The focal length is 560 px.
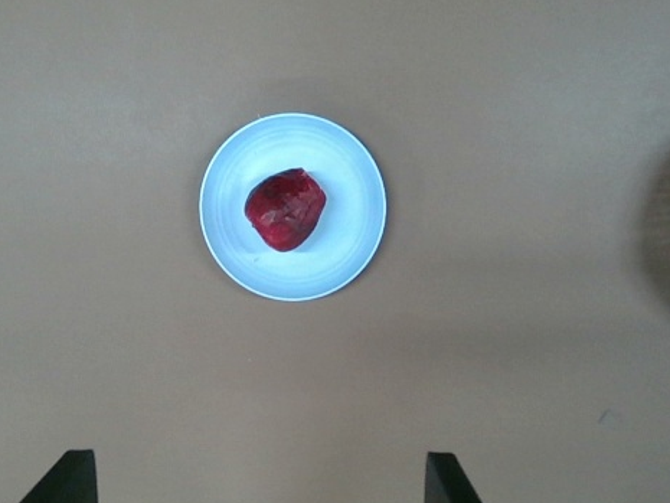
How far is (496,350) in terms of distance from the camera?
0.646 m

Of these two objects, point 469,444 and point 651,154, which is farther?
point 469,444

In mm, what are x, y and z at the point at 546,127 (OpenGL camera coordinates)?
(224, 131, -614)

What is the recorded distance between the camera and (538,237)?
0.629 meters

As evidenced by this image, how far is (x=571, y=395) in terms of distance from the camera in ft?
2.147

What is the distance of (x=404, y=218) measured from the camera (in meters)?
0.624

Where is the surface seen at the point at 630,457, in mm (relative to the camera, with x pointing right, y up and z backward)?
(345, -242, -666)

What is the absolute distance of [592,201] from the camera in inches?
24.61

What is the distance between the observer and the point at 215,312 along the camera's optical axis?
634mm

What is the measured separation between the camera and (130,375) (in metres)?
0.642

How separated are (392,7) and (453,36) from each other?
70 millimetres

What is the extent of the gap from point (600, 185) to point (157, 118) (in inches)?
19.09

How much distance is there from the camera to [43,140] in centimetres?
60.5

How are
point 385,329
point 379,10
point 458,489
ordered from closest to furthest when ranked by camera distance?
point 458,489 < point 379,10 < point 385,329

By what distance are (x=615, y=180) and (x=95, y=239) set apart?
0.578 m

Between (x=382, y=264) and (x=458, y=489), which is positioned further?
(x=382, y=264)

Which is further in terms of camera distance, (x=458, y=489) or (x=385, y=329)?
(x=385, y=329)

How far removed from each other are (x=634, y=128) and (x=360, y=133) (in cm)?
28.9

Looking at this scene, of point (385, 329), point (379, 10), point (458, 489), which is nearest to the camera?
point (458, 489)

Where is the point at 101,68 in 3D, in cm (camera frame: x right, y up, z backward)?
(-25.4, 19.9, -59.7)

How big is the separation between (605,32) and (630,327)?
0.319m

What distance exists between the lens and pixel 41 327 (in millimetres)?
633

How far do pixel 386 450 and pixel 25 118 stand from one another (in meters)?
0.562
